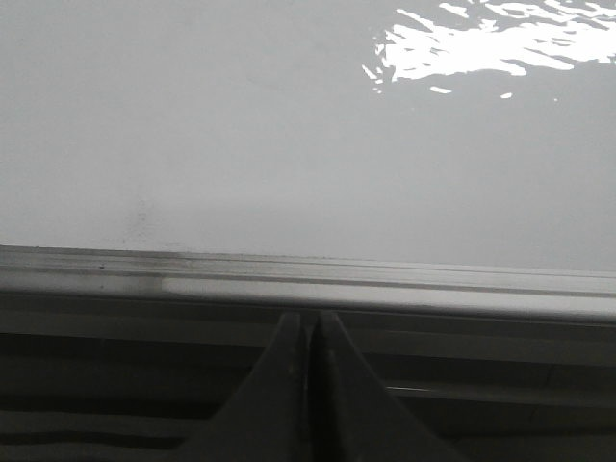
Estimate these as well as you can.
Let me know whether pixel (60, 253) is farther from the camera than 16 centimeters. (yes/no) Yes.
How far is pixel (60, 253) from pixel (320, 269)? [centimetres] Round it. 12 centimeters.
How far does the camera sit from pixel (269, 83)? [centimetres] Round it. 23 centimeters.
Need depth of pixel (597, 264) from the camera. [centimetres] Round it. 20 centimeters.
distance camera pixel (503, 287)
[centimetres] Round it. 20 centimeters.
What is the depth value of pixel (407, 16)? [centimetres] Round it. 22 centimeters.
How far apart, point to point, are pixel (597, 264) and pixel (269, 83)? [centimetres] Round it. 16 centimeters.
